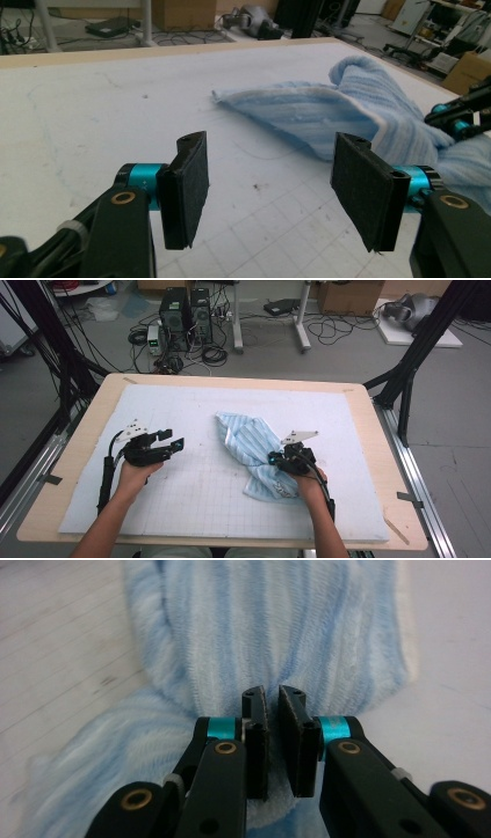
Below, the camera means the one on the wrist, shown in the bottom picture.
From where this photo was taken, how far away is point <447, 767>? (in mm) 118
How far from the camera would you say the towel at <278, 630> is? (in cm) 13.3
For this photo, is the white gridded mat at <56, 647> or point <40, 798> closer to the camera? point <40, 798>
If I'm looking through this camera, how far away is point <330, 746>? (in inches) 2.7
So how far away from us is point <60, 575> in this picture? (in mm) 215
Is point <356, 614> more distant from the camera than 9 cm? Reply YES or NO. YES
